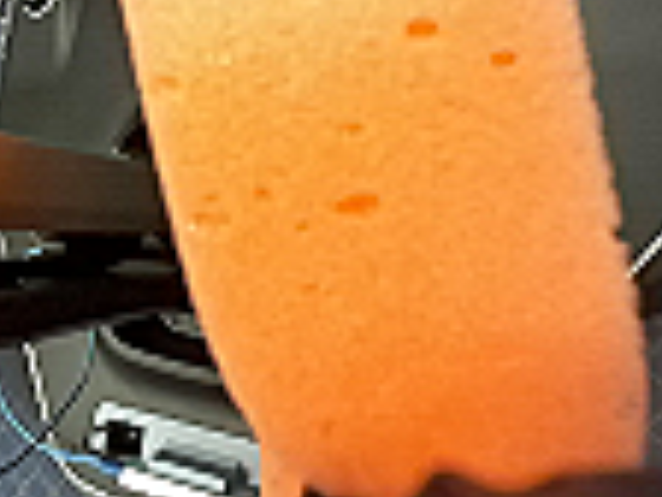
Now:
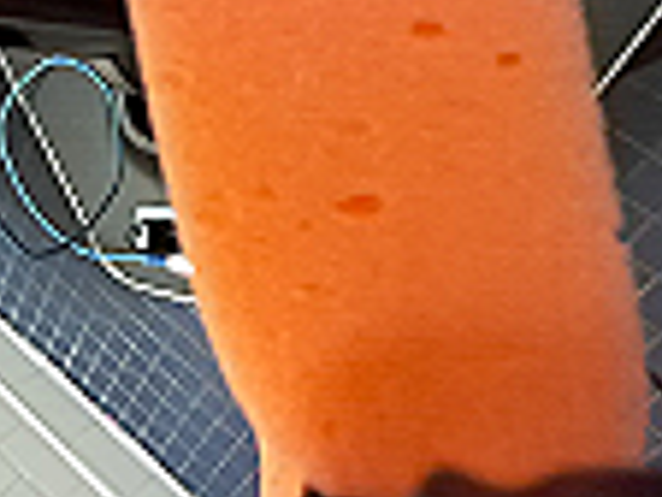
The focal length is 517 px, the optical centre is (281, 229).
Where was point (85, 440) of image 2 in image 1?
out of view
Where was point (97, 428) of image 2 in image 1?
out of view
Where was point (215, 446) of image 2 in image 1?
out of view
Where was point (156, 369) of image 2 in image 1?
out of view
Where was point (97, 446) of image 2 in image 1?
out of view
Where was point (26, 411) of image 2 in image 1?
out of view
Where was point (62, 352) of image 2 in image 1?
out of view
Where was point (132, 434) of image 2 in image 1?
out of view
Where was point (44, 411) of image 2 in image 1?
out of view
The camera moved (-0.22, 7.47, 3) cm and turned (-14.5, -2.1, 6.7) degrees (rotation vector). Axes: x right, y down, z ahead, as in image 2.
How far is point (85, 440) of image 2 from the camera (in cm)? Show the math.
In image 1: out of view, so can't triangulate
Depth ≈ 104.1 cm
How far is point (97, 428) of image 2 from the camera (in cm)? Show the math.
In image 1: out of view, so can't triangulate
Depth ≈ 106.8 cm
